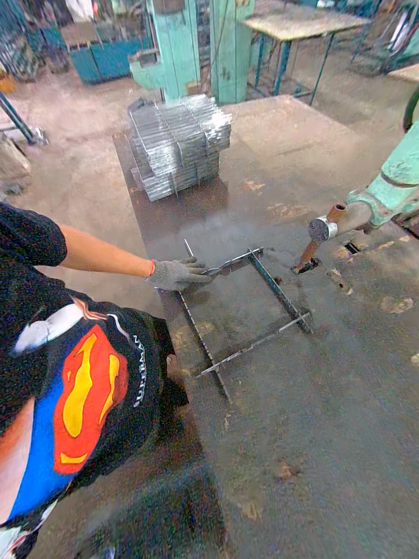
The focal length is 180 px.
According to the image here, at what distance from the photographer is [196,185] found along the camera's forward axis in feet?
2.74

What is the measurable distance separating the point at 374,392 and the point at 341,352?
9.3 cm

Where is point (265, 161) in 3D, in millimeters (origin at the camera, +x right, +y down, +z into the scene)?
(281, -595, 929)

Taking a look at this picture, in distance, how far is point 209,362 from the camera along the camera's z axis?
0.48m

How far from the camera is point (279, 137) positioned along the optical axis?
1018 mm

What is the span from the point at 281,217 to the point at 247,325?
1.516ft

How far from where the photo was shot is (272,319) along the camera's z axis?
532mm

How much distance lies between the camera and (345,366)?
450mm

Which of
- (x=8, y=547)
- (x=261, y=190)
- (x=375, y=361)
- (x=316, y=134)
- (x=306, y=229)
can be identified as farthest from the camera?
(x=316, y=134)

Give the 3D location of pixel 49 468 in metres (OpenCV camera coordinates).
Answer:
(-0.149, 0.176, 0.171)

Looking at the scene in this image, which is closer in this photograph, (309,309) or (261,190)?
(309,309)

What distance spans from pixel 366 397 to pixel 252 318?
29.3cm

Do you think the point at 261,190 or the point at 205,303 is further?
the point at 261,190

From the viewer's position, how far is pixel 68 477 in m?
0.19

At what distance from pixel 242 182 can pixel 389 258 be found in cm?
63.1

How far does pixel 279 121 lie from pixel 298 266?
3.306 ft

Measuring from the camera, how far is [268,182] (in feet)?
2.76

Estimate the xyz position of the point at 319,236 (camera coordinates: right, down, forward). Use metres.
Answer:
(0.255, -0.100, 0.425)

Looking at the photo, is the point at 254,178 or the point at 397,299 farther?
the point at 254,178

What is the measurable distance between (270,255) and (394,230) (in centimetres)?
44.9

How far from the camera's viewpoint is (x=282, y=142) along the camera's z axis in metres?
1.00

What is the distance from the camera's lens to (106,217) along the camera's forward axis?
2.23 m

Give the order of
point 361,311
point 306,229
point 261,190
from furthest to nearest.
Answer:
point 261,190 → point 306,229 → point 361,311
